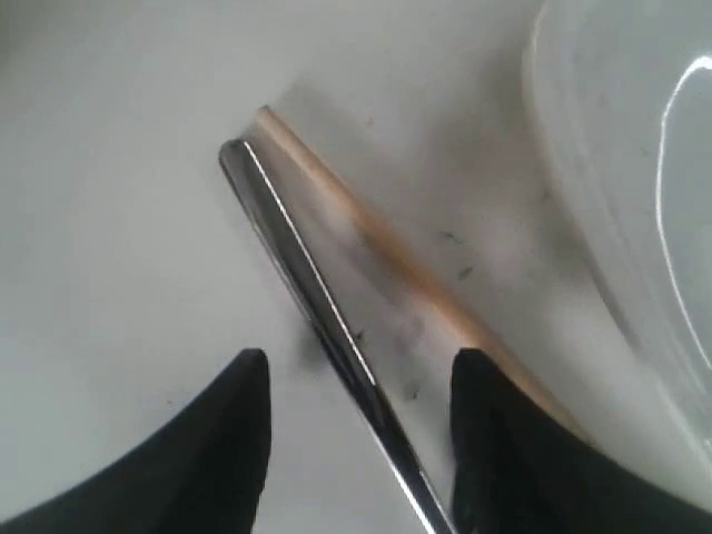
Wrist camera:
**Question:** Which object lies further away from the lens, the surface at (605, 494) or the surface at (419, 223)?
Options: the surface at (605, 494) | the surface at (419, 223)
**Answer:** the surface at (419, 223)

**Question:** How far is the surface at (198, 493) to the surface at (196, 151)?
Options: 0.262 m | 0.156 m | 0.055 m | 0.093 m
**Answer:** 0.093 m

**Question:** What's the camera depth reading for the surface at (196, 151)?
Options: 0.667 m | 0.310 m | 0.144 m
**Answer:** 0.144 m

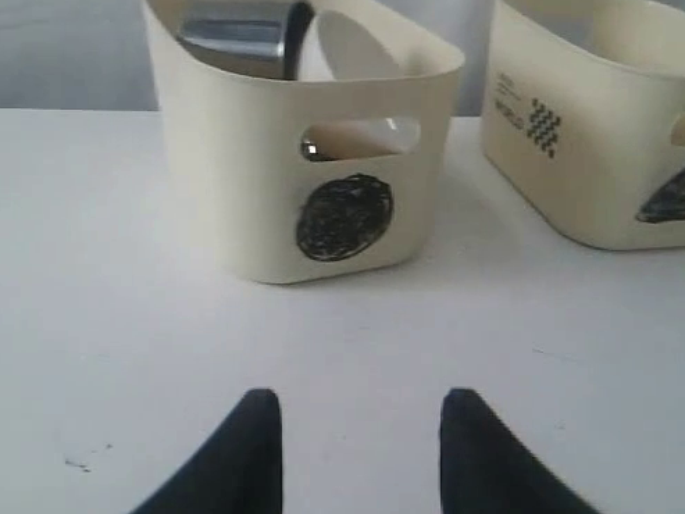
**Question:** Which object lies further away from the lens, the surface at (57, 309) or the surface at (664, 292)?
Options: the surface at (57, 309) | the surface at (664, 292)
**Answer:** the surface at (664, 292)

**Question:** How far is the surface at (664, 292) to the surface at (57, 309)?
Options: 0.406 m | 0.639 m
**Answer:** 0.406 m

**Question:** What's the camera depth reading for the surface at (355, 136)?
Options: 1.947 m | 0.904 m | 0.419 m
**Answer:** 0.419 m

